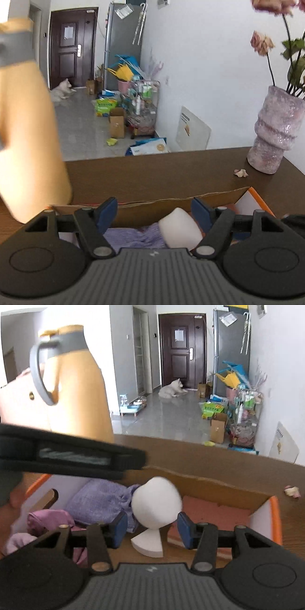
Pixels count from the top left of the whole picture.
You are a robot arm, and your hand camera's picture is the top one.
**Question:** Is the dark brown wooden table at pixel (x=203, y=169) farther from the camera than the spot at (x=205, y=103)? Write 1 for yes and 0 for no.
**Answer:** 0

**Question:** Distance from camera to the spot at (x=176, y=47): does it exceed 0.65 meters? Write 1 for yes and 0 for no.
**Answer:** 1

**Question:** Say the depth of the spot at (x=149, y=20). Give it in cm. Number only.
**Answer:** 194.7

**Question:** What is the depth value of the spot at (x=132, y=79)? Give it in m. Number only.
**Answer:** 2.026

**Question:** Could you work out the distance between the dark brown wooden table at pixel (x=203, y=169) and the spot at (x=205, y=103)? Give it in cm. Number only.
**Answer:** 77.9

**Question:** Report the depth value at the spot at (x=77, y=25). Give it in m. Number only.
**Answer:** 3.034

